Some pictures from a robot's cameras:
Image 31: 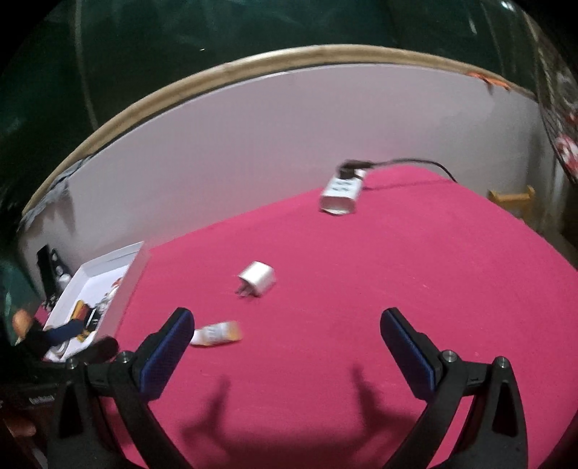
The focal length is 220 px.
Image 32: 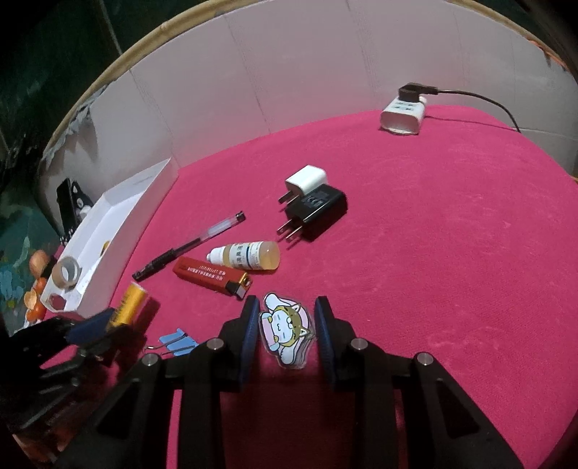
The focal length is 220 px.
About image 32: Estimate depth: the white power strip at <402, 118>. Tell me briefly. About 22.8 cm from the camera.
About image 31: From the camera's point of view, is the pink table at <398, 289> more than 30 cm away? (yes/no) no
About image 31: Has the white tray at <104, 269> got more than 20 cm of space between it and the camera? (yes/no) yes
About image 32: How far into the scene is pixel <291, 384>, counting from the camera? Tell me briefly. About 10.7 cm from the camera.
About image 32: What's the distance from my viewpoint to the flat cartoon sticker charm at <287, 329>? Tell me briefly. Maybe 11.2 cm.
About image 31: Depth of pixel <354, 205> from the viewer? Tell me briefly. Its depth is about 32.9 cm.
